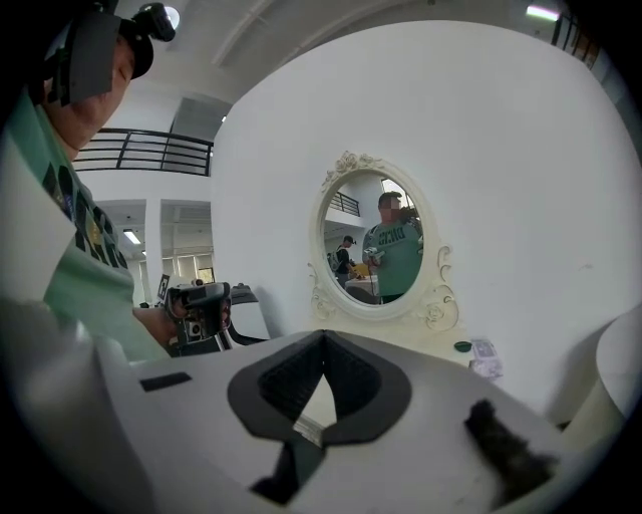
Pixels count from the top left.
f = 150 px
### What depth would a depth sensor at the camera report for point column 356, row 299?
66.5 centimeters

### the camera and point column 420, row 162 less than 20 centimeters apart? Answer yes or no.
no

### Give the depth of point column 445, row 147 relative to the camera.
36.0 centimeters

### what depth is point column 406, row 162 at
44.7 centimeters

